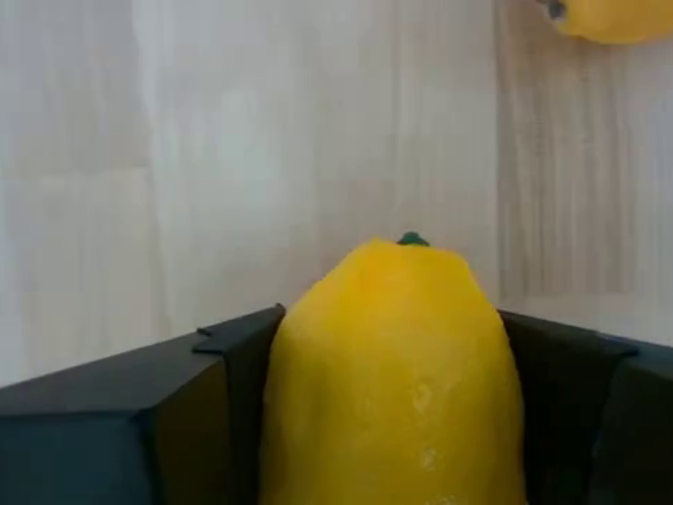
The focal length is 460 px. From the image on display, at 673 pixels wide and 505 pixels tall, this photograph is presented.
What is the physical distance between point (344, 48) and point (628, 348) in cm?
9.5

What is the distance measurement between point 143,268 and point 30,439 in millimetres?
99

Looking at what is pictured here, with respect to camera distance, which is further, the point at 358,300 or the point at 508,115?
the point at 508,115

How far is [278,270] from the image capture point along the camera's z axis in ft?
0.419

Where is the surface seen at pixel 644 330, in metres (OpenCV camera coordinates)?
(0.084, 0.021, 0.122)

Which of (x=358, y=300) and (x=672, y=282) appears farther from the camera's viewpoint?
(x=672, y=282)

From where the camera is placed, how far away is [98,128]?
127mm

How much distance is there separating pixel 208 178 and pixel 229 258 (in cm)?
2.3

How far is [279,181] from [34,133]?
2.85 inches

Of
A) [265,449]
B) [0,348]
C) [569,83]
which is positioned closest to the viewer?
[265,449]

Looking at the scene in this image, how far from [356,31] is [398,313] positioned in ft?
0.263

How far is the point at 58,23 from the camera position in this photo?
0.125m

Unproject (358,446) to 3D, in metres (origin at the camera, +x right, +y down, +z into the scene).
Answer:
(0.003, 0.030, 0.069)

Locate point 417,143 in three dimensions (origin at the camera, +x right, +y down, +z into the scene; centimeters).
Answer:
(2.1, -2.9, 12.0)

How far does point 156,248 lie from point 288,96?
0.186 feet

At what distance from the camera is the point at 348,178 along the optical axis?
123 mm

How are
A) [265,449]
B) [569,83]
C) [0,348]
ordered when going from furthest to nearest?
1. [0,348]
2. [569,83]
3. [265,449]

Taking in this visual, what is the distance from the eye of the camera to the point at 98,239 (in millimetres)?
131

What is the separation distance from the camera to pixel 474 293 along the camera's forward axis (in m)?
0.085

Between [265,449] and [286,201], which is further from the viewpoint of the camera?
[286,201]

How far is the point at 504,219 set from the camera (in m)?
0.121

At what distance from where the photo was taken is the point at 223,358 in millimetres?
63

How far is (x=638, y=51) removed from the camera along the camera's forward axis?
0.371 feet
